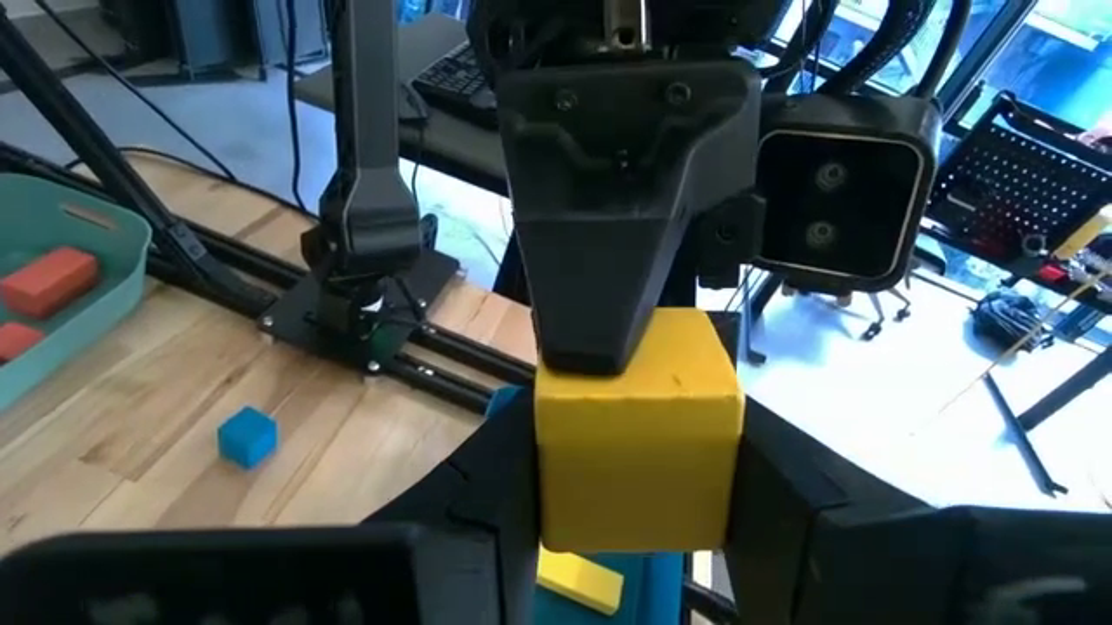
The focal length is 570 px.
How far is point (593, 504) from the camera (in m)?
0.087
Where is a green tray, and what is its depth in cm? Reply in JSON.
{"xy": [52, 217], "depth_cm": 49.1}
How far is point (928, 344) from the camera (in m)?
3.066
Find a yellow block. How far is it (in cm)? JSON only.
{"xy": [638, 431], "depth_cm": 8.1}
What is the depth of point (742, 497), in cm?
8.0
